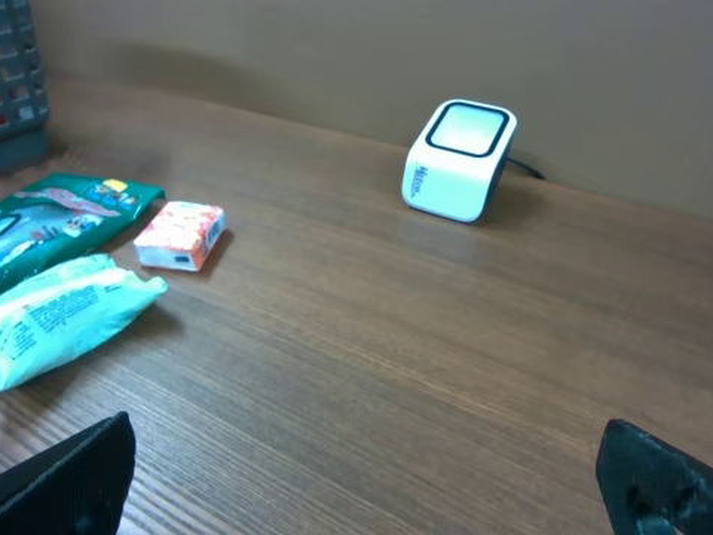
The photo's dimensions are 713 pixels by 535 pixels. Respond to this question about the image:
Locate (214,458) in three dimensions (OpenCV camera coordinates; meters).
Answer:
(-0.079, 0.107, 0.271)

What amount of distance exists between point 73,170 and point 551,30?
0.557 meters

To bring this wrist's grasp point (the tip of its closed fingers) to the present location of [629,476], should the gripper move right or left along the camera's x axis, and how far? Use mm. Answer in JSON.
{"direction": "right", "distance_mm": 46}

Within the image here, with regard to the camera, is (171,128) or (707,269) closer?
(707,269)

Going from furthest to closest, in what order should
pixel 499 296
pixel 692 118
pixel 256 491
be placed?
pixel 692 118 > pixel 499 296 > pixel 256 491

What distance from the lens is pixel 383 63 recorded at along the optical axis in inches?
24.32

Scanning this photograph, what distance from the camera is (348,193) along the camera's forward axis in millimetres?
538

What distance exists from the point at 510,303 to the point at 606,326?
0.076 m

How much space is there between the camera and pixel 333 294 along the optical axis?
1.292 ft

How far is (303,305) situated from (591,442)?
8.65 inches

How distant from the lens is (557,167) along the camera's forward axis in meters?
0.583

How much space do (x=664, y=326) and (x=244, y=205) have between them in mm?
402

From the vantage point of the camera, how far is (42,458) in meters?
0.073

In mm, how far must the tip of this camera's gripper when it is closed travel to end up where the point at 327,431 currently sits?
204

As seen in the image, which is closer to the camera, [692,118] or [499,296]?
[499,296]

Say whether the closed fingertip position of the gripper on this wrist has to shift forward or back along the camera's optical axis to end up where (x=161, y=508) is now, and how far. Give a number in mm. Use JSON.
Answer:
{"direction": "forward", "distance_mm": 151}

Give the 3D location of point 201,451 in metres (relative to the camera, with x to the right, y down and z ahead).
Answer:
(-0.088, 0.104, 0.274)

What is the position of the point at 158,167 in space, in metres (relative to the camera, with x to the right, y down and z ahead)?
(-0.235, -0.119, 0.574)

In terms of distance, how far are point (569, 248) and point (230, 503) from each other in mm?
376

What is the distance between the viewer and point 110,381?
1.023ft

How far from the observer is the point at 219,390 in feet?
1.016

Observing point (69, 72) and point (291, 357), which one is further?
point (69, 72)

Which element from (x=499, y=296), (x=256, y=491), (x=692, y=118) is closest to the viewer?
(x=256, y=491)

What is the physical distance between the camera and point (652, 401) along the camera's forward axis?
0.317 meters

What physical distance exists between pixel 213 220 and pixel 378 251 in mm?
151

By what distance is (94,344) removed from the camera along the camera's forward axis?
0.327 meters

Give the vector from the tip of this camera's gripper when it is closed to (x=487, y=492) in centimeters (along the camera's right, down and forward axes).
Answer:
(7.0, 8.8, 16.5)
